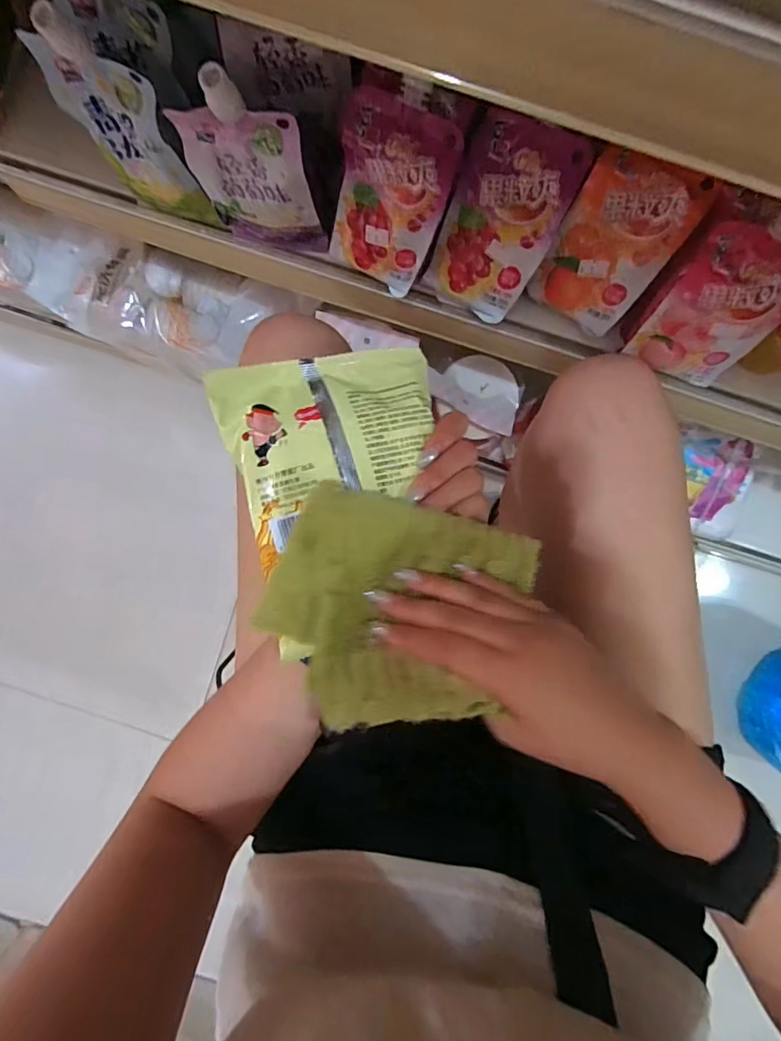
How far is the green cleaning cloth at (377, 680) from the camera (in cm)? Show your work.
Edge pixels: (256, 627), (493, 703)
Real size ≈ 13.7 cm
Apparent size = √((493 − 256)² + (703 − 627)²) = 249 px
Focal length ≈ 500 px
Depth = focal length × real size / apparent size = 500 × 13.7 / 249 = 27.5 cm
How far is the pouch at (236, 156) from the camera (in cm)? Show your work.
Edge pixels: (208, 61), (301, 246)
Real size ≈ 14.6 cm
Apparent size = √((301 − 208)² + (246 − 61)²) = 207 px
Depth = focal length × real size / apparent size = 500 × 14.6 / 207 = 35.3 cm
